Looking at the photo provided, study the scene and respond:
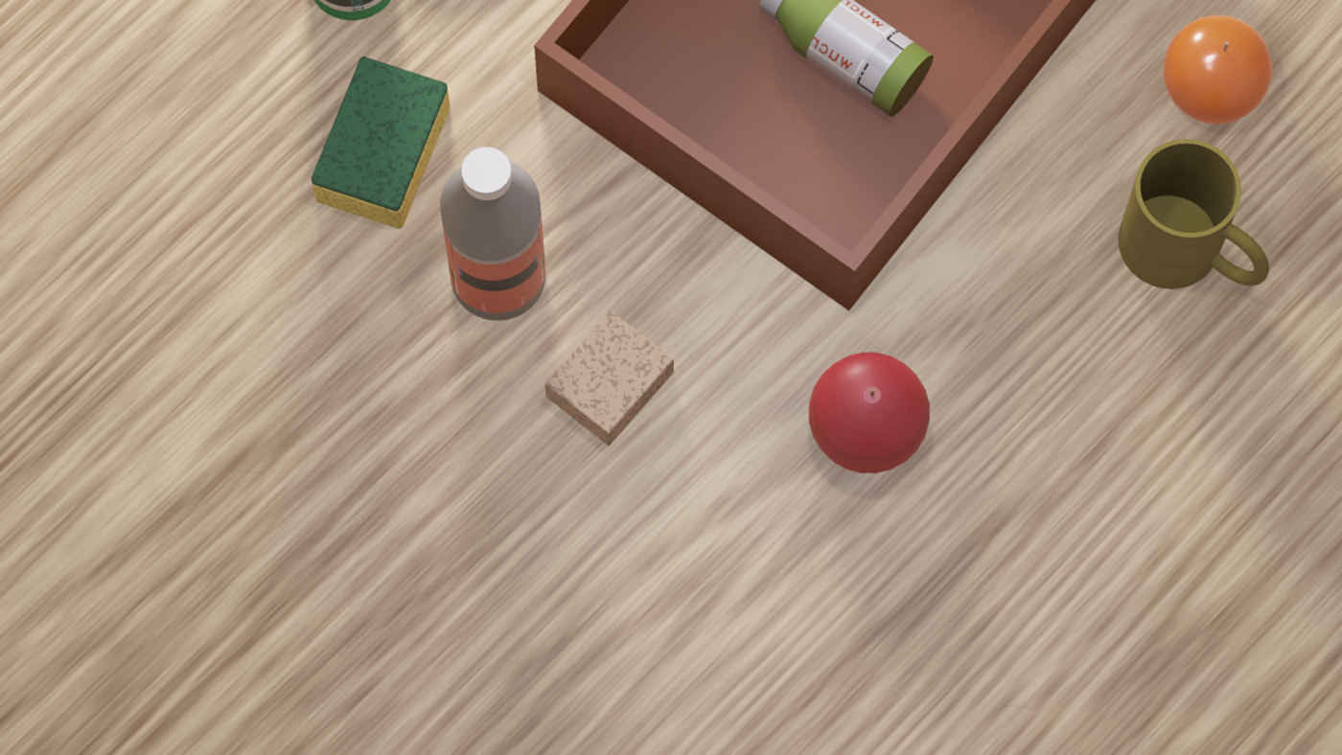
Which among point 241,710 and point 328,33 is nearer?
point 241,710

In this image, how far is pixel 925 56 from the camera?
2466 millimetres

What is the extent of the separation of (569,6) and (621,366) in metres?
0.241

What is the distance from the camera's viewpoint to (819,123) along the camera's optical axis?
2498 mm

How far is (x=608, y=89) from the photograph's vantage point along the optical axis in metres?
2.427

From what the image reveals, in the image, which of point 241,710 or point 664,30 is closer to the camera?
point 241,710

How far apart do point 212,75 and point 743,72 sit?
35.7 cm

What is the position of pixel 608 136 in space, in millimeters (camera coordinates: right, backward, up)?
(-42, -2489, 161)

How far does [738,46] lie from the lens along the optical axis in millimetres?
2516

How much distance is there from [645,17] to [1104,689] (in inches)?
21.67

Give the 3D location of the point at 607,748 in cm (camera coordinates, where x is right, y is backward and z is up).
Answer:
(-4.0, -236.1, -23.5)

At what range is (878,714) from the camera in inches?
93.26

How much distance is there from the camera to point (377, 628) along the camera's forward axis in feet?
7.827

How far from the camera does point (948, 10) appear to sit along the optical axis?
2525 mm

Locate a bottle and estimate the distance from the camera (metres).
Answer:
(494, 236), 2.324 metres

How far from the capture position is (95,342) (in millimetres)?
2448

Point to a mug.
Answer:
(1186, 218)

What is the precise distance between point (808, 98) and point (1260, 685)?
493mm
